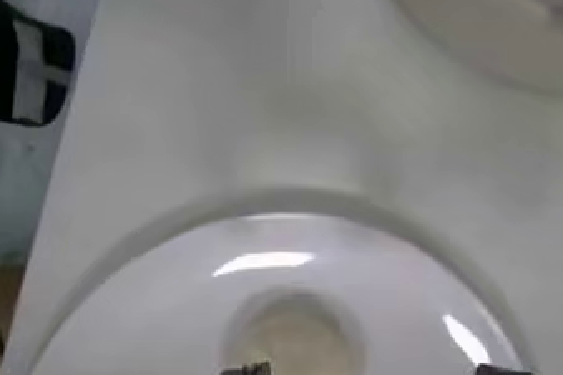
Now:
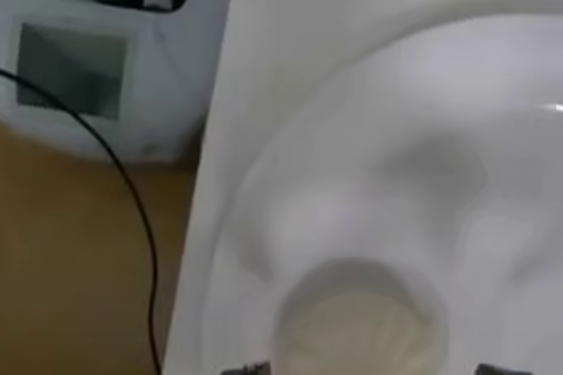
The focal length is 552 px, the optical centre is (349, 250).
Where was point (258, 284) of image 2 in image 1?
out of view
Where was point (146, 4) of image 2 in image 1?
[15, 116]
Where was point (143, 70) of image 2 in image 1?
[8, 179]
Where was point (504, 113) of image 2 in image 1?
[280, 284]
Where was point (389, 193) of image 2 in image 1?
[181, 353]
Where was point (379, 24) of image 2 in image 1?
[181, 204]
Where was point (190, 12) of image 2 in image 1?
[60, 126]
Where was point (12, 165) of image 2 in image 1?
out of view
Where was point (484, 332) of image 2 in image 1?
out of view
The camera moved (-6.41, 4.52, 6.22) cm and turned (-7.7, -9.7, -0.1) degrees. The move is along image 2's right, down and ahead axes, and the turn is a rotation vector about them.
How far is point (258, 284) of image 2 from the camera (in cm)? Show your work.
Same point in image 1: out of view, so can't triangulate
Depth by eye ≈ 27.8 cm
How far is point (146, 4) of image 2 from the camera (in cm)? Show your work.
Same point in image 1: (15, 116)
Lens distortion: small
With the camera's turn undone = (15, 116) rotated by (7.7, 9.7, 0.1) degrees = (122, 49)
Shift in y = 49 - 4 = 45 px
Pixels from centre = 49 - 250 = -201 px
Depth = (focal length * move down - pixels from centre * move ahead) / shift = (552 * 4.52 - (-201) * 6.22) / 45 = (2495.04 - (-1250.22)) / 45 = 3745.26 / 45 = 83.2 cm
